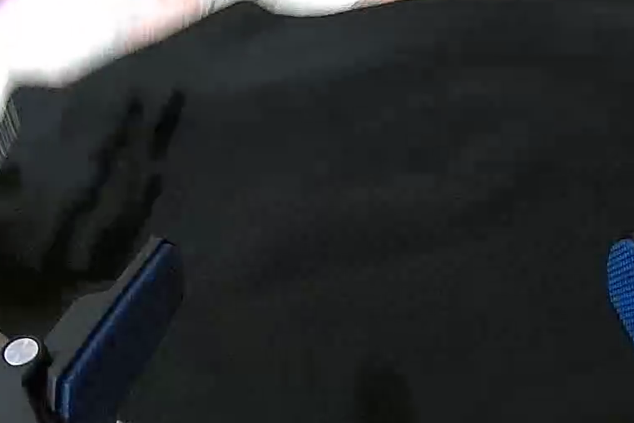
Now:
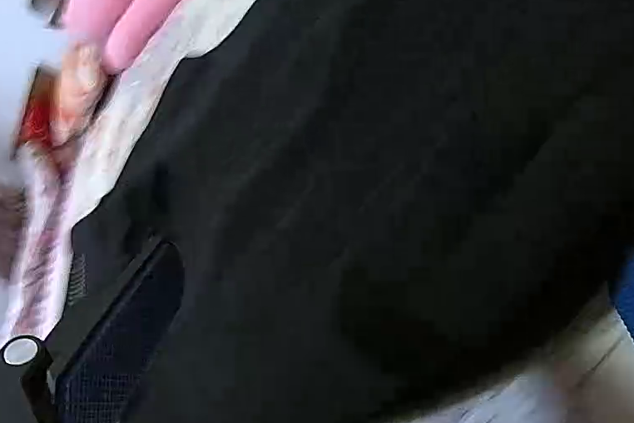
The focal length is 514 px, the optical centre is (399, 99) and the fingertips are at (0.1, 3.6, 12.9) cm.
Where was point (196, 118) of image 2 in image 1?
[248, 83]
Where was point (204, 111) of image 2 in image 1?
[261, 82]
